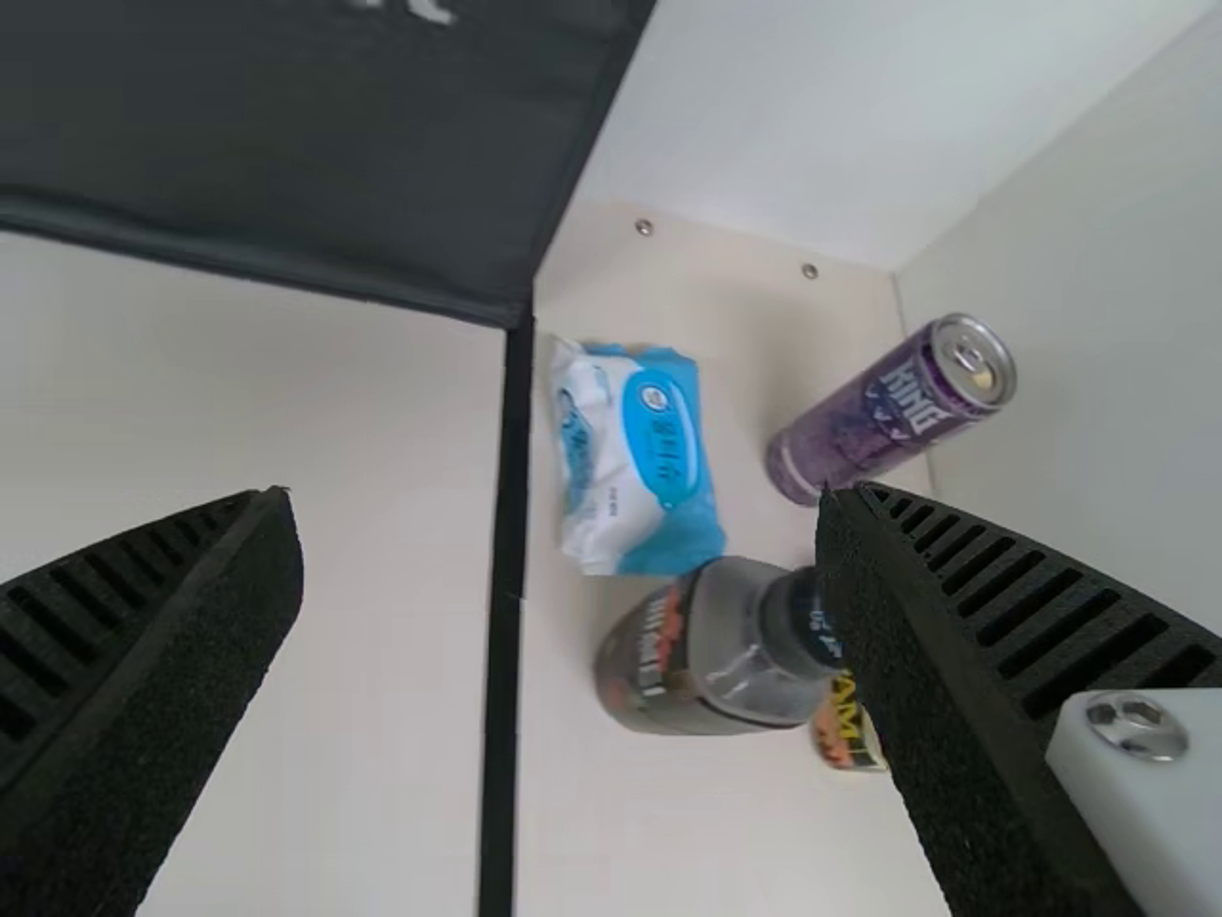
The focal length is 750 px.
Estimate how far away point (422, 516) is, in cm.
39.7
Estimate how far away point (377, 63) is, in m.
0.30
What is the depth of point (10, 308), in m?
0.36
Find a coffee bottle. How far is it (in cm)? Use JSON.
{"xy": [695, 660], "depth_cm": 29.6}
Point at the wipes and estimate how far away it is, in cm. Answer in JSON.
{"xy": [638, 469], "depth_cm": 39.0}
